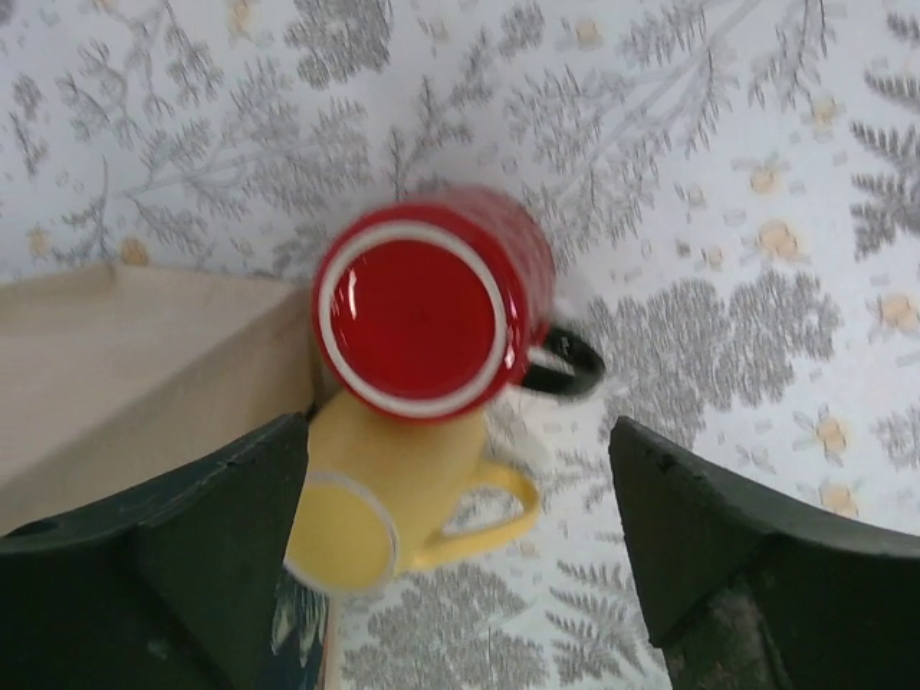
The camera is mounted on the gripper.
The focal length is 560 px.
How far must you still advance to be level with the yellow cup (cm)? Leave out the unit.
1.8
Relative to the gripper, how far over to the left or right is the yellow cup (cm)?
left by 2.6
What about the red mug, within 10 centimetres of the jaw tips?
Yes
